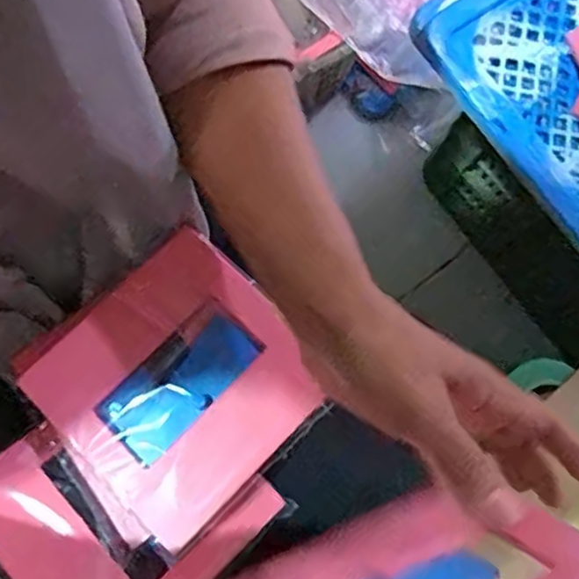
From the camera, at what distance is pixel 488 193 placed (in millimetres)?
793

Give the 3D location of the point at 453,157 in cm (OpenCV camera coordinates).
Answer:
(20.4, -16.4, 80.9)

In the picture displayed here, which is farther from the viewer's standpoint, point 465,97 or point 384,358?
point 465,97

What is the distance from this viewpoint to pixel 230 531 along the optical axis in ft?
1.296

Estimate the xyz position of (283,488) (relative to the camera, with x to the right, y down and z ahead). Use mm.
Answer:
(-4, 124, 409)

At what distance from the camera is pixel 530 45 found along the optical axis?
0.592m

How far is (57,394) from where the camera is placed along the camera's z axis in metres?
0.393

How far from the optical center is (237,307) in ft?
1.318

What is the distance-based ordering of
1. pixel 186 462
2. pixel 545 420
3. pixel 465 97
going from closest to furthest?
pixel 545 420, pixel 186 462, pixel 465 97

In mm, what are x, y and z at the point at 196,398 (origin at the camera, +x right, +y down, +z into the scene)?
(-55, 65, 389)

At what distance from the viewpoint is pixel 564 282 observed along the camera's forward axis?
773mm

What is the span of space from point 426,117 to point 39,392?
2.269ft

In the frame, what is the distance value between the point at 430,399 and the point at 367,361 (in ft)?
0.101

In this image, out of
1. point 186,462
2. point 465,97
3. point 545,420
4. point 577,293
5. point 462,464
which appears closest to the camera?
point 462,464

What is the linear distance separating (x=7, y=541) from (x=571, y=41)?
1.932ft

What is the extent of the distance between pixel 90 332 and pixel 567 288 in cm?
58.5

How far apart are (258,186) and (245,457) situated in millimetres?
163

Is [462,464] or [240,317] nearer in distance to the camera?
[462,464]

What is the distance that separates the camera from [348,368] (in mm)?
288

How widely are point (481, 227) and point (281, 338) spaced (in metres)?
0.535

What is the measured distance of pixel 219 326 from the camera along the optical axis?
0.401m

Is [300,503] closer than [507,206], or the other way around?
[300,503]

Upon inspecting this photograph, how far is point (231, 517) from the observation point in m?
0.398
